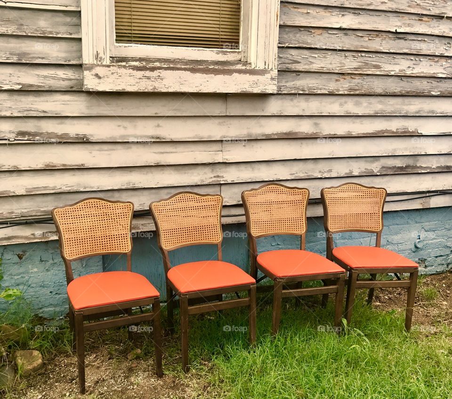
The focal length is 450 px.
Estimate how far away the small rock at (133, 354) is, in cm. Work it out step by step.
Edges: (127, 358), (141, 350)
True span ≈ 10.7 cm
Span in the image = √((141 − 127)² + (358 − 350)²) = 16 px
Distance from the camera = focal length × true span ÷ span in the image = 450 × 10.7 ÷ 16 = 300.9 cm
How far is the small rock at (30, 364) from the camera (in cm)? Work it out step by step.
Edges: (14, 360), (43, 360)
True span ≈ 18.6 cm
Span in the image = 43 − 14 = 29 px
Distance from the camera = focal length × true span ÷ span in the image = 450 × 18.6 ÷ 29 = 288.6 cm
